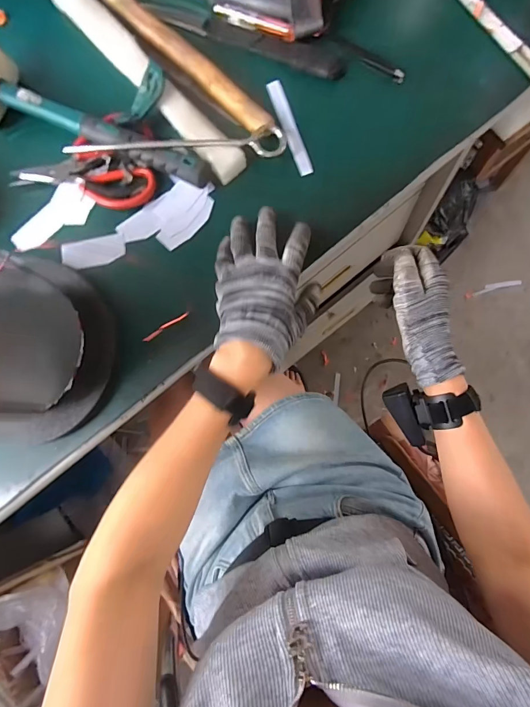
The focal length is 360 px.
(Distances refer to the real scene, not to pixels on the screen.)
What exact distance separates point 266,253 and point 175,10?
312mm

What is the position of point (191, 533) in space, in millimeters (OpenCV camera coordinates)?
(-104, 263, 494)

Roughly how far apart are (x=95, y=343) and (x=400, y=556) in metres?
0.369

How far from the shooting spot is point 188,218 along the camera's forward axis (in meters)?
0.418

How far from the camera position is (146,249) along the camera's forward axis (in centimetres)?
42.1

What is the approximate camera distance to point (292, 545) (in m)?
0.305

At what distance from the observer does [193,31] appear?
0.449 m

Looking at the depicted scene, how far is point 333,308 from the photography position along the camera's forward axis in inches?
29.96

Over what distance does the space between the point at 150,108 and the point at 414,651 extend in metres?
0.528

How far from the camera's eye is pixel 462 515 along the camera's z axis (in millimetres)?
335

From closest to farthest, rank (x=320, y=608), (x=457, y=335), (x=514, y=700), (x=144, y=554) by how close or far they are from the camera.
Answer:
(x=514, y=700) → (x=320, y=608) → (x=144, y=554) → (x=457, y=335)

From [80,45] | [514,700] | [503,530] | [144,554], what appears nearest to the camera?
[514,700]

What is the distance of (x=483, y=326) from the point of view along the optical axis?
1.082 m

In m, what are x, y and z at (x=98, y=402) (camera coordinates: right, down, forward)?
(-0.170, 0.055, 0.378)

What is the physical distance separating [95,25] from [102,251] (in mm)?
256

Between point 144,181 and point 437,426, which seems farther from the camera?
point 144,181

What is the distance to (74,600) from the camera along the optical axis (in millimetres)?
256

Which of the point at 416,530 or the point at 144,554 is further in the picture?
the point at 416,530

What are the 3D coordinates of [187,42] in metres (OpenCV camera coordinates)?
(-0.080, -0.326, 0.442)

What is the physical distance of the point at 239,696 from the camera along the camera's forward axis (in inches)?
7.21

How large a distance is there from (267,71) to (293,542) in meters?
0.487

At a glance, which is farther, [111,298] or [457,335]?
[457,335]

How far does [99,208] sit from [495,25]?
46.4cm
